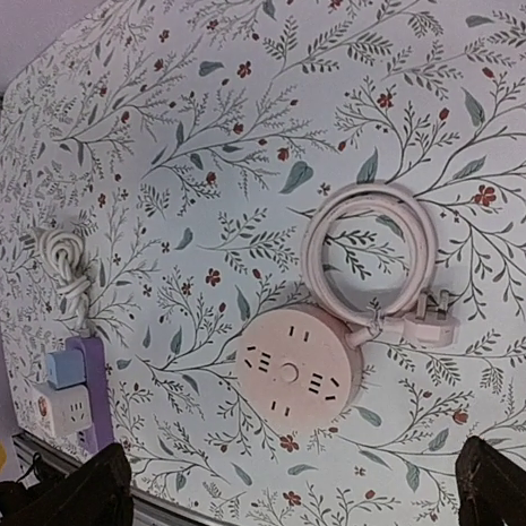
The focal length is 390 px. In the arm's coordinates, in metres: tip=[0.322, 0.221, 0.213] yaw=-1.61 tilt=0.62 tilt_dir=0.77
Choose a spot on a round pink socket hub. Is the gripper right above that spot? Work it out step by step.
Round pink socket hub: at (299, 370)
Spot straight below the gripper: (410, 341)
Gap right in the image ≈ -0.085 m
Gap up in the image ≈ -0.028 m
Image right, in the arm's axes = (cos(yaw), sin(yaw)) = (cos(-1.61), sin(-1.61)) = (-0.039, -0.999)
Image up, in the arm's axes = (-sin(yaw), cos(yaw)) = (0.999, -0.039)
Move = gap right * image right + gap up * image up = -0.085 * (-0.039, -0.999) + (-0.028) * (0.999, -0.039) = (-0.025, 0.086) m
Target = tip + move = (0.322, 0.221) + (-0.025, 0.086) = (0.297, 0.307) m
Distance to move = sqrt((-0.025)^2 + 0.086^2) = 0.090 m
Lined up (within 0.02 m)? 0.090 >= 0.02, so no
